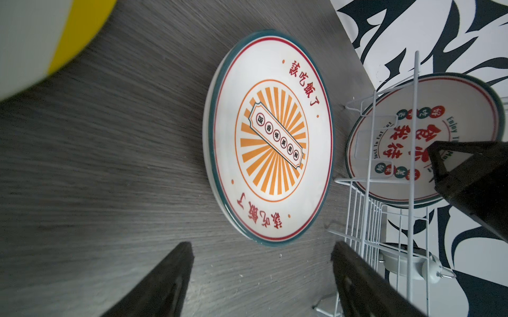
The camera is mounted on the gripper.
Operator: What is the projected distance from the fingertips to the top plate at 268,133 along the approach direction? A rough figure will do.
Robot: I'd say 115 millimetres.
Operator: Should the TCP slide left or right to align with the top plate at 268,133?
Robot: Right, as far as I can tell.
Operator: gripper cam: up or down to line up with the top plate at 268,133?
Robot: Up, toward the top plate at 268,133.
